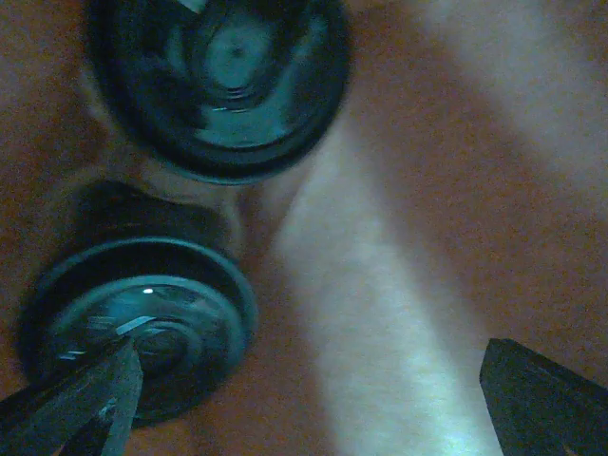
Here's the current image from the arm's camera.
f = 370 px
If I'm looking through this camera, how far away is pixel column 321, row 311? It's 265 millimetres away.
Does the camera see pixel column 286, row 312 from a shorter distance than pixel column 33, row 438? No
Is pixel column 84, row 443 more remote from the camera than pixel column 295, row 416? No
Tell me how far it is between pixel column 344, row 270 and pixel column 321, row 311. They're about 34 millimetres apart.
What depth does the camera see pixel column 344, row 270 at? It's about 259 millimetres away.
